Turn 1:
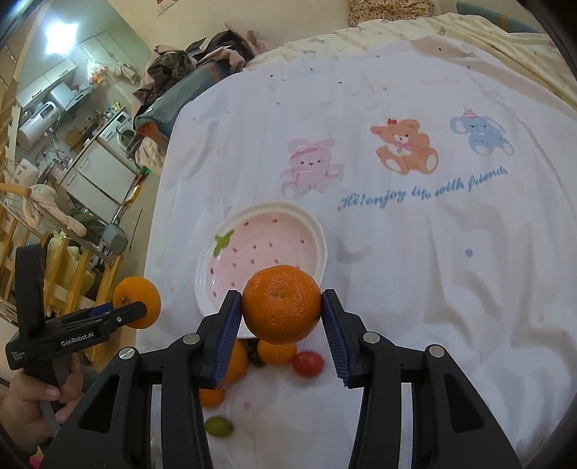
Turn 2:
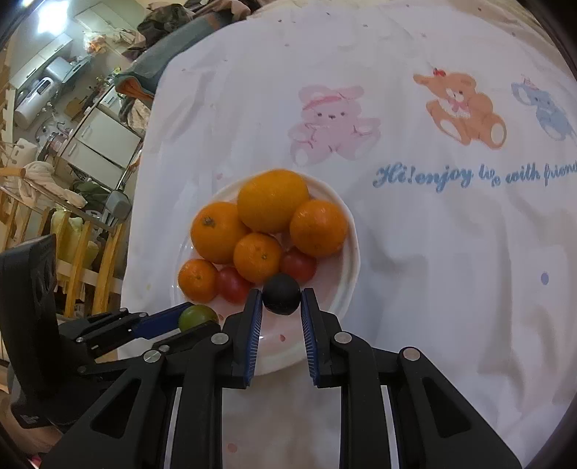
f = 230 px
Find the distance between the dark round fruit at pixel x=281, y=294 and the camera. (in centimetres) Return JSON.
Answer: {"estimate_cm": 12.2}
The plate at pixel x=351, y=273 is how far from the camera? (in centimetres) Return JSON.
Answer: {"estimate_cm": 15.7}
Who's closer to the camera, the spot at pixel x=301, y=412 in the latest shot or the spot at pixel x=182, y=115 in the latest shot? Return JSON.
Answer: {"estimate": "spot at pixel x=301, y=412 in the latest shot"}
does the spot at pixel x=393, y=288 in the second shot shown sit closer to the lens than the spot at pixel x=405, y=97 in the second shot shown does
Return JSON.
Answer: {"estimate": true}
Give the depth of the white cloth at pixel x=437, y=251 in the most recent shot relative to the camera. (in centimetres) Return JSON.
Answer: {"estimate_cm": 14.4}
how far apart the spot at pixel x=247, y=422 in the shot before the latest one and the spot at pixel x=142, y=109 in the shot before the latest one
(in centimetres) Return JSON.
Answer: {"estimate_cm": 100.0}
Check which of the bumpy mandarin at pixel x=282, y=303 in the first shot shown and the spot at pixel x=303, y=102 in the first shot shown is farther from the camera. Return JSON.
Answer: {"estimate": "spot at pixel x=303, y=102 in the first shot shown"}
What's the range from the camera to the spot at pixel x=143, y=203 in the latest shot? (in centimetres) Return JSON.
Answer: {"estimate_cm": 31.7}
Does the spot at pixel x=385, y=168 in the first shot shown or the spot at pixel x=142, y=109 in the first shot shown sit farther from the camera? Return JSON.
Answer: {"estimate": "spot at pixel x=142, y=109 in the first shot shown"}
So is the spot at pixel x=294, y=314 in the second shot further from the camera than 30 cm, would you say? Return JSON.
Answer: {"estimate": false}
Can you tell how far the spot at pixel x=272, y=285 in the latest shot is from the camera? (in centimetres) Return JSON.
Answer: {"estimate_cm": 12.5}
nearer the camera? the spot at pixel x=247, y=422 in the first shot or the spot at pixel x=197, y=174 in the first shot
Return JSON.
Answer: {"estimate": "spot at pixel x=247, y=422 in the first shot"}
